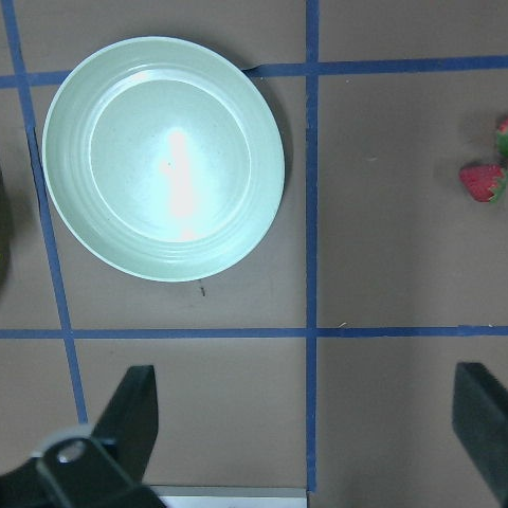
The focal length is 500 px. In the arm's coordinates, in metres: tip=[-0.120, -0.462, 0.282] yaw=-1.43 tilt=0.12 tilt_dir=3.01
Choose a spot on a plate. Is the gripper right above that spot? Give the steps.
Plate: pixel (162, 153)
Spot straight below the gripper: (299, 193)
Error right in the picture ≈ -0.114 m
Error up in the picture ≈ 0.036 m
Picture right, in the arm's axes = (cos(yaw), sin(yaw)) = (cos(-1.43), sin(-1.43)) = (0.140, -0.990)
Picture up, in the arm's axes = (-sin(yaw), cos(yaw)) = (0.990, 0.140)
Move = error right × picture right + error up × picture up = -0.114 × (0.140, -0.990) + 0.036 × (0.990, 0.140) = (0.020, 0.118) m
Target = tip + move = (-0.120, -0.462) + (0.020, 0.118) = (-0.100, -0.344) m
Length of the move = √(0.020² + 0.118²) = 0.120 m
Lined up (within 0.02 m)? 0.120 ≥ 0.02, so no
